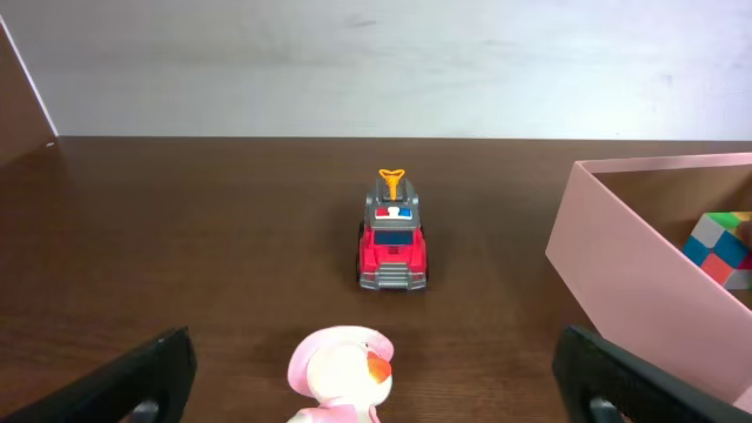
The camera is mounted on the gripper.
If a box is put right beside the colored cube near (717, 250) on its right-hand side in the picture, is it horizontally closer to the pink duck toy than the colored cube near (717, 250) is?
A. yes
B. no
B. no
For someone facing the camera, would it be right to tell them the toy truck is on their left compared to the colored cube near (717, 250)?
A. no
B. yes
A. no
